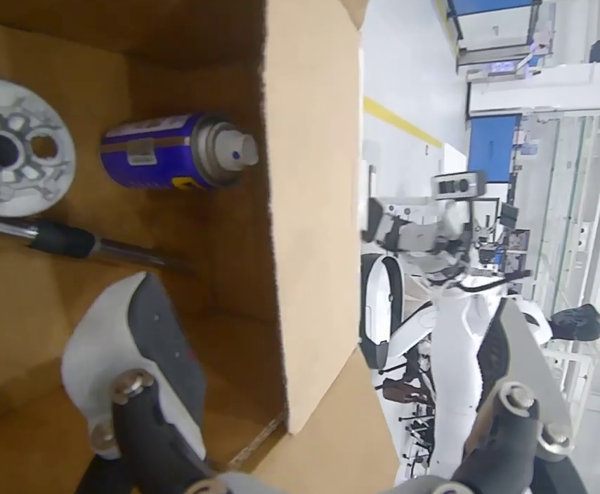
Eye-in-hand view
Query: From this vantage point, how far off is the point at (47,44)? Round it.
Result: ~21 cm.
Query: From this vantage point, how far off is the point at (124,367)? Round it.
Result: ~8 cm.
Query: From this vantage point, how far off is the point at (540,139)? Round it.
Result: ~567 cm.
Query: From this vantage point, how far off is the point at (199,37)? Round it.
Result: ~22 cm.
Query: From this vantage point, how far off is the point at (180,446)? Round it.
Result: ~7 cm.
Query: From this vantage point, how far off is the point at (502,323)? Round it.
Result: ~10 cm.
